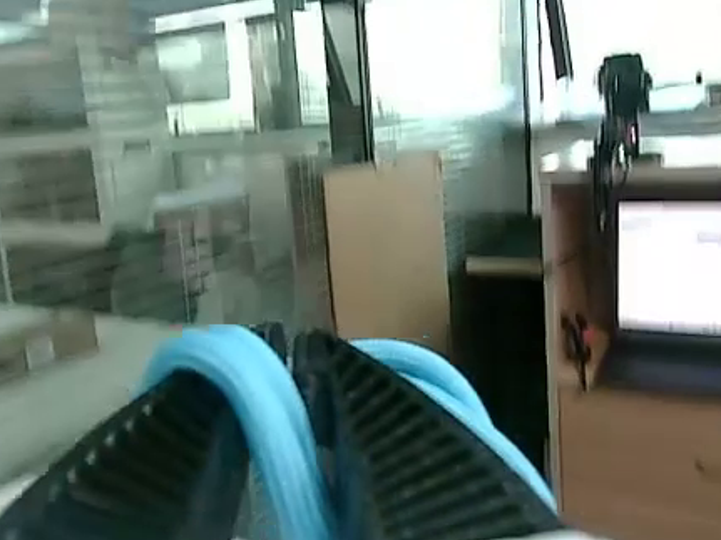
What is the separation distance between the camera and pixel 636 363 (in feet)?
4.112

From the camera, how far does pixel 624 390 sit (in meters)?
1.178

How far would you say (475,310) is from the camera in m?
1.735

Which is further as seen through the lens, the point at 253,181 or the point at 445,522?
the point at 253,181

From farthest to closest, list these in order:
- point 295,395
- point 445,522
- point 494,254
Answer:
point 494,254
point 295,395
point 445,522

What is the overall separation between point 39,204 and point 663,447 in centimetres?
94.6

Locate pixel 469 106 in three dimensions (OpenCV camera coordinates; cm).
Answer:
(25.0, -37.7, 172.4)

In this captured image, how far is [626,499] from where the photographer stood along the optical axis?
1216 millimetres

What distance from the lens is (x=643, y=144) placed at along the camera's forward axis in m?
1.364

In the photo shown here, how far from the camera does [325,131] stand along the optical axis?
1.270 metres

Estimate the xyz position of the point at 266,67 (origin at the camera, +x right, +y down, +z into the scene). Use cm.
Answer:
(-14.4, -31.1, 114.0)

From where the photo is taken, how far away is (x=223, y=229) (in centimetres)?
107.1

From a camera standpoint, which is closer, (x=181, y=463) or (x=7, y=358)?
(x=181, y=463)

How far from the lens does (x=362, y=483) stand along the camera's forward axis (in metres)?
0.097

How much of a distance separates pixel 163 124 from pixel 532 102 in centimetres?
133.1

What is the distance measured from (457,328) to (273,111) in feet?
2.292

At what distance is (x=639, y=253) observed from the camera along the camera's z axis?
1.304 metres

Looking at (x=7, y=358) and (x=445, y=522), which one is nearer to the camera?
(x=445, y=522)

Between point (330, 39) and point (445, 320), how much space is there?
630 mm

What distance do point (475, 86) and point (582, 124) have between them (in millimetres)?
400

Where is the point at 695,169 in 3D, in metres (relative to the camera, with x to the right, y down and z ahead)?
(0.508, -0.154, 1.165)

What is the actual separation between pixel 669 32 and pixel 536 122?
0.400m

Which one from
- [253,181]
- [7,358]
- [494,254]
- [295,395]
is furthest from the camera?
[494,254]
